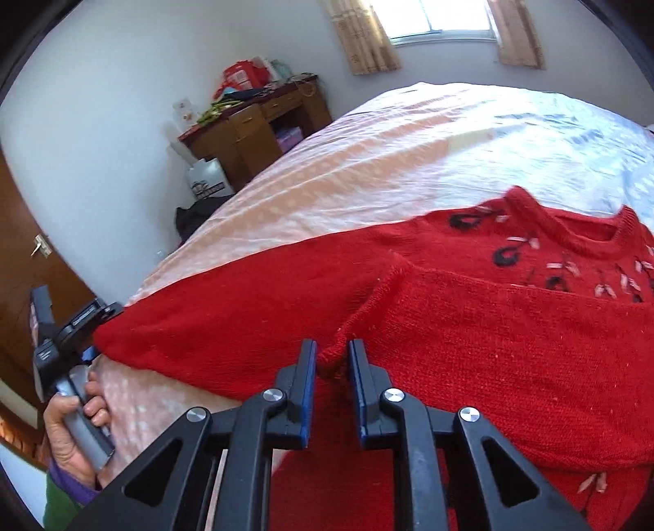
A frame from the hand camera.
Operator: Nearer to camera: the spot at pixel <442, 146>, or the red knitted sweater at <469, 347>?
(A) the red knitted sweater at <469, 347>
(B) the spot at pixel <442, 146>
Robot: (A)
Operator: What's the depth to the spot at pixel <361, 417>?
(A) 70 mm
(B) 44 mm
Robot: (A)
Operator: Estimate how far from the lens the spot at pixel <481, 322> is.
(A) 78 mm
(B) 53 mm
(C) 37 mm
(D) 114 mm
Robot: (D)
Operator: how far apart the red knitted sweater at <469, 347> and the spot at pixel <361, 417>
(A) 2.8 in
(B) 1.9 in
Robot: (A)
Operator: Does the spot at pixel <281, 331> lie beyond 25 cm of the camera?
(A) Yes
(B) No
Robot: (B)
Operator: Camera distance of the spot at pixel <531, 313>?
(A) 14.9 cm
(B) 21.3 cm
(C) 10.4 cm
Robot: (C)
